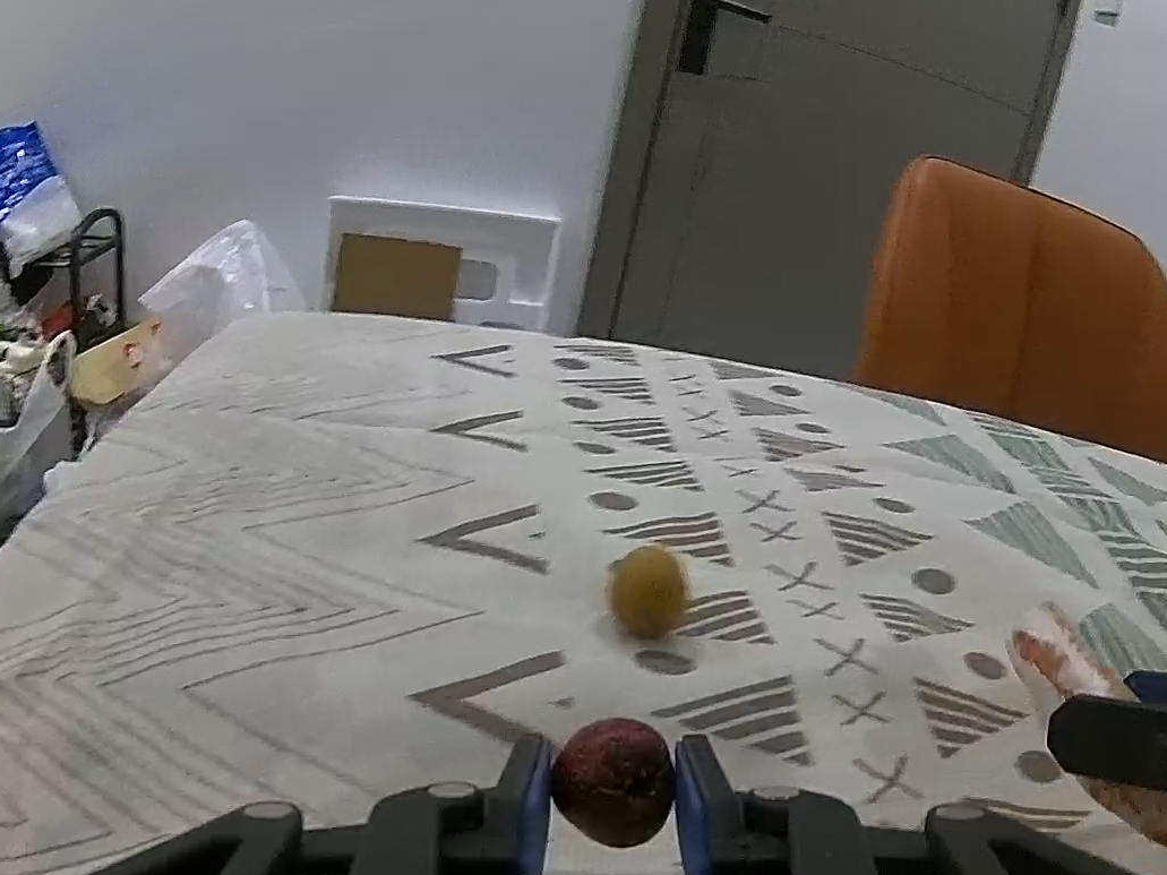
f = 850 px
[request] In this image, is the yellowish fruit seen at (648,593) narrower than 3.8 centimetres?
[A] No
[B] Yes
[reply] [B]
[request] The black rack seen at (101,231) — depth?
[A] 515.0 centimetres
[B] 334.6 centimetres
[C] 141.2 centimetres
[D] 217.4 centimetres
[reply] [C]
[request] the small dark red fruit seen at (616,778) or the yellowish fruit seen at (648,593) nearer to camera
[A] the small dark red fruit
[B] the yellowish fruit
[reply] [A]
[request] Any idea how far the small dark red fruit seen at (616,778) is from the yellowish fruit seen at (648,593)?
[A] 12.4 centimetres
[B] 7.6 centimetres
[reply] [A]
